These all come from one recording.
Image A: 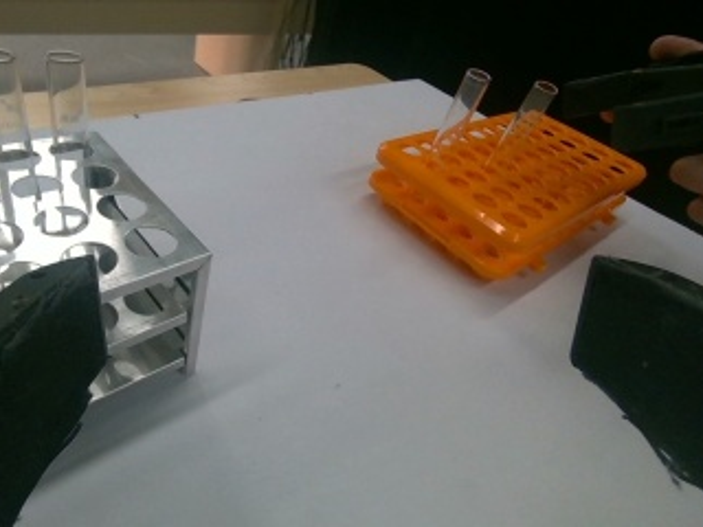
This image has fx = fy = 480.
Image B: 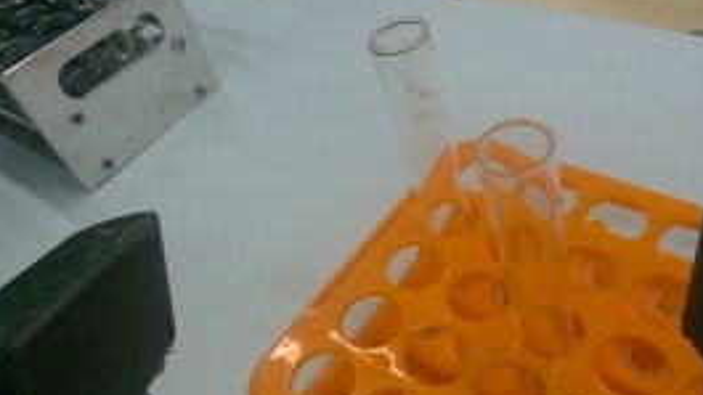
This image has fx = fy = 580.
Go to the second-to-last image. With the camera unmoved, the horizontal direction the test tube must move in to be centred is right.
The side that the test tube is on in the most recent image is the right.
